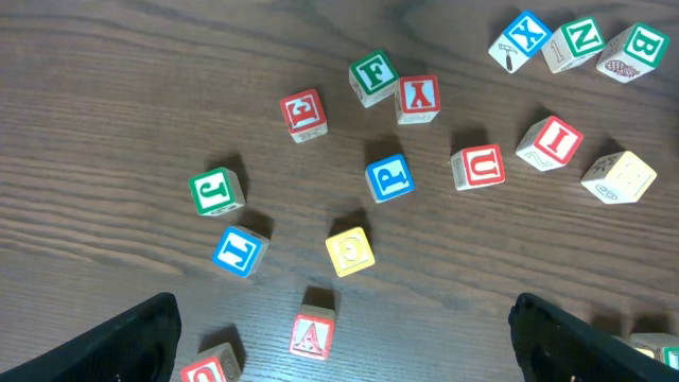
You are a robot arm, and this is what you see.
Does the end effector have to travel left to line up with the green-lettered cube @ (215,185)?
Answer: yes
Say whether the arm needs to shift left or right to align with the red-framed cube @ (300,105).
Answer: left
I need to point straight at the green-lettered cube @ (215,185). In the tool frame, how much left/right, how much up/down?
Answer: 9.7 cm to the left, 4.0 cm down
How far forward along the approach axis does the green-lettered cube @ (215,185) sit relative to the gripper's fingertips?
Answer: approximately 17.0 cm
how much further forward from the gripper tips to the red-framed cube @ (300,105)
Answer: approximately 20.3 cm
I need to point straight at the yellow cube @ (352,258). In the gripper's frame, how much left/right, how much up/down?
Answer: 0.9 cm to the right, 8.8 cm down
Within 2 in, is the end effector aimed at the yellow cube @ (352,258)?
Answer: no
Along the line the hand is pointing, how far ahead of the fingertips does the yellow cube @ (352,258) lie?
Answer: approximately 14.2 cm
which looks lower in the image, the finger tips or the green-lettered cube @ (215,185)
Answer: the finger tips
